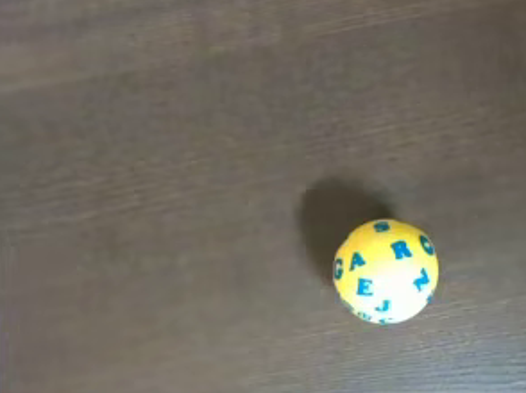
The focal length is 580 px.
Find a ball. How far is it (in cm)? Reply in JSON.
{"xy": [387, 270], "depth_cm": 34.2}
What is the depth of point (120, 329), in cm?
39.9
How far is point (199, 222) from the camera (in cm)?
40.4
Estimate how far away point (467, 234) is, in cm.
41.0
